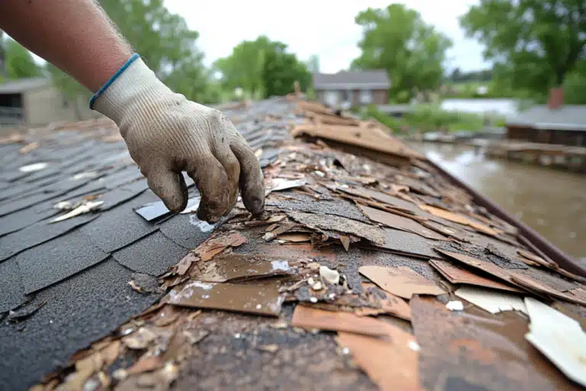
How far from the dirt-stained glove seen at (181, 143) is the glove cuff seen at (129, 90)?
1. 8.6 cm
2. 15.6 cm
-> 1. 8.6 cm
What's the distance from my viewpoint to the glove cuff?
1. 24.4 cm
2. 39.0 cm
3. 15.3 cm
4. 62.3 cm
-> 2. 39.0 cm
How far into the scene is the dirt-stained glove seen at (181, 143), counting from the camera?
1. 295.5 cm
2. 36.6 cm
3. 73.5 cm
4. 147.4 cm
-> 2. 36.6 cm
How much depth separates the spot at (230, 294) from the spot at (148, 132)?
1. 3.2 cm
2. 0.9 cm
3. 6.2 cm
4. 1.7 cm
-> 3. 6.2 cm
